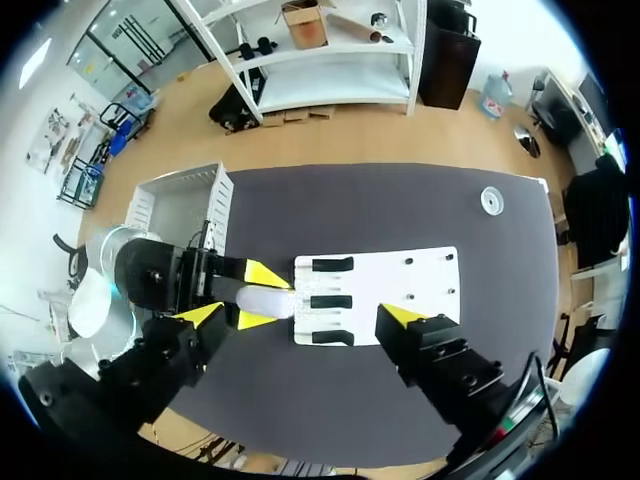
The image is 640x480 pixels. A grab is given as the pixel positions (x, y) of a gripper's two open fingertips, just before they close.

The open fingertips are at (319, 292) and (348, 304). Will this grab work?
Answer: No

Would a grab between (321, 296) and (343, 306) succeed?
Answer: No

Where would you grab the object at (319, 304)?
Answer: [[332, 289], [332, 313]]

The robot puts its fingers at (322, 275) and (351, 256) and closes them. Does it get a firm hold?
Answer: No

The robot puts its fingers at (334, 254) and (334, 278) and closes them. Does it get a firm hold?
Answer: Yes

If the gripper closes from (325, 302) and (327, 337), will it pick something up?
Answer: No

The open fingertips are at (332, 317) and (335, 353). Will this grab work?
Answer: Yes

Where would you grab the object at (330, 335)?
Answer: [[333, 347], [334, 324]]

